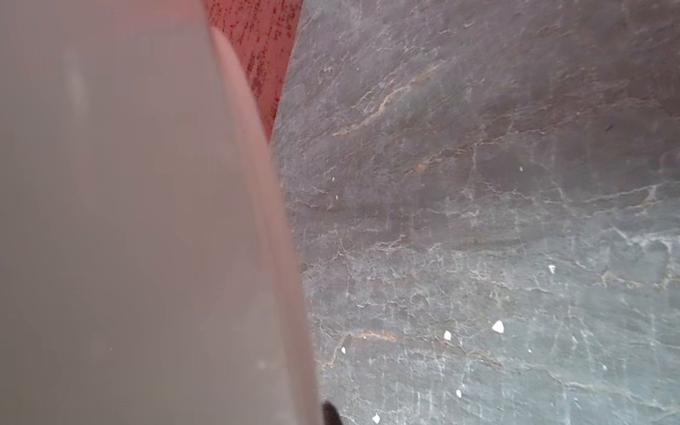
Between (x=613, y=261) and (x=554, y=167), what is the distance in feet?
0.25

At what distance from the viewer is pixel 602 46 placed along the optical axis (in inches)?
13.20

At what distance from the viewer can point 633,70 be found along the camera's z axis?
315 millimetres

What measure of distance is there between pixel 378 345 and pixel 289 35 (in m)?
0.63

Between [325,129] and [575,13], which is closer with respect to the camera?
[575,13]

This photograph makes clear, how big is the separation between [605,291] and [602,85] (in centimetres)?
14.0

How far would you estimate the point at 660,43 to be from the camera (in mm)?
306

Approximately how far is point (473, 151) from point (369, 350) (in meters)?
0.22

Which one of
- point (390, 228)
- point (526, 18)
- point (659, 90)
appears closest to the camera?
point (659, 90)

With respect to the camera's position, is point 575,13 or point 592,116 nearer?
point 592,116

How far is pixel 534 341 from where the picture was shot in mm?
328

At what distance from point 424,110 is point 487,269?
182mm

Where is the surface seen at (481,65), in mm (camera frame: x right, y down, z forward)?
(134, -134, 419)

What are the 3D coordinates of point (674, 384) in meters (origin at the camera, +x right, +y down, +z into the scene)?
(0.187, 0.091, 0.264)

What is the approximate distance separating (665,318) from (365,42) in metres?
0.45

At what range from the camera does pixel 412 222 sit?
443 millimetres

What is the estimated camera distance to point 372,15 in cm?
58.4

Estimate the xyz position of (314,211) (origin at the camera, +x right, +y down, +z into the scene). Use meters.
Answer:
(-0.042, -0.002, 0.596)

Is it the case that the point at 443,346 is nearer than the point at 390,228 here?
Yes

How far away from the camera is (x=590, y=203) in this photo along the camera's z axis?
31.8 centimetres

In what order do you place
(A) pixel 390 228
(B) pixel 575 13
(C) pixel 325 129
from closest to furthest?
(B) pixel 575 13, (A) pixel 390 228, (C) pixel 325 129

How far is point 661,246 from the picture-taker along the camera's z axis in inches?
11.10

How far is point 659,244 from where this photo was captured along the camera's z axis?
284 millimetres
